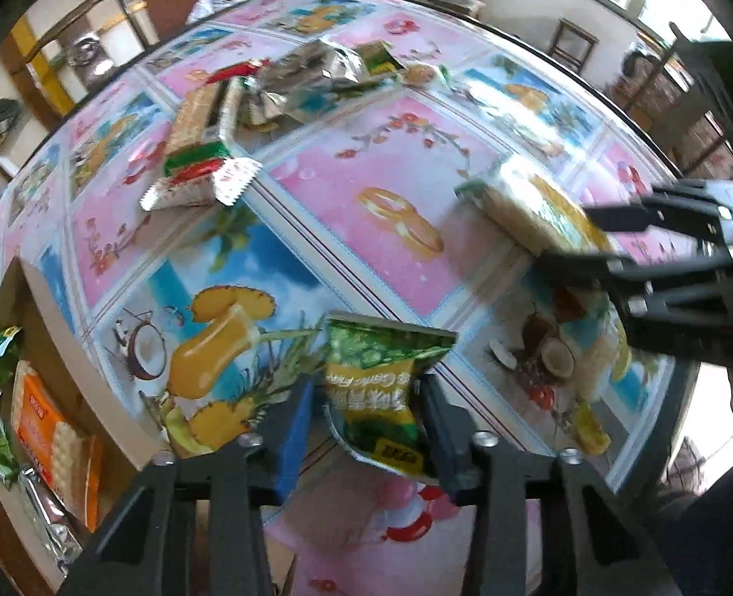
the green snack bag at pixel <384, 394> distance from viewpoint = 100 mm
farther item, the surface at <181, 520> vs the surface at <284, 506> = the surface at <284, 506>
